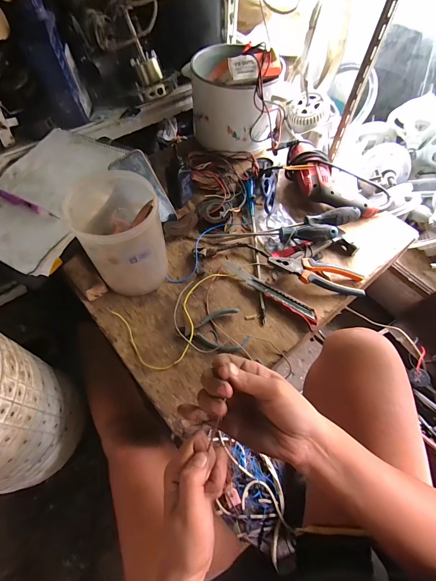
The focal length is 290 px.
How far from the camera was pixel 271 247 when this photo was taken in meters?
0.607

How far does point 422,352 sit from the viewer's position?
2.266 ft

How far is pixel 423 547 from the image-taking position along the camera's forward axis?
0.255m

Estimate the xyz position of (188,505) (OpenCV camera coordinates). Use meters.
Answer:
(-0.024, 0.180, 0.240)

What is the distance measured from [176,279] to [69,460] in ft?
1.610

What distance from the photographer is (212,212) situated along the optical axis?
636 mm

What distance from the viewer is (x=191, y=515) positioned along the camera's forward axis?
239 millimetres

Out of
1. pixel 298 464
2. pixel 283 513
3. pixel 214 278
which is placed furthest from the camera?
pixel 283 513

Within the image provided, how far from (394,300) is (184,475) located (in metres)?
0.750

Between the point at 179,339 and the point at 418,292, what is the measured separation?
615mm

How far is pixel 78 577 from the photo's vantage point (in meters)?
0.574

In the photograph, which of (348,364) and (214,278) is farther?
(214,278)

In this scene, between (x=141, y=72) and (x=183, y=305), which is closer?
(x=183, y=305)

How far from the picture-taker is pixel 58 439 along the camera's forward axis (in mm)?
569

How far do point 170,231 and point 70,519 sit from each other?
643mm

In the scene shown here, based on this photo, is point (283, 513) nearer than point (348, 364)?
No

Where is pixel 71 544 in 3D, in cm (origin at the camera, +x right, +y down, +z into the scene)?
(-30.0, 52.0, 58.9)

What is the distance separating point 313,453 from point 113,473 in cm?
39.6

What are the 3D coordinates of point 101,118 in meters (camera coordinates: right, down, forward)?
(-0.273, -0.403, 0.673)

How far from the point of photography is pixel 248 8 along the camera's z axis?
82.7 cm

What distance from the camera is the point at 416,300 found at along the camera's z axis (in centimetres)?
73.1

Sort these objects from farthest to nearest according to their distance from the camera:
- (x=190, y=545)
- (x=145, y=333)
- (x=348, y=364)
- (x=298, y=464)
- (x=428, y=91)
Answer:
1. (x=428, y=91)
2. (x=145, y=333)
3. (x=348, y=364)
4. (x=298, y=464)
5. (x=190, y=545)

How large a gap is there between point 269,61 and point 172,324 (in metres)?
0.561
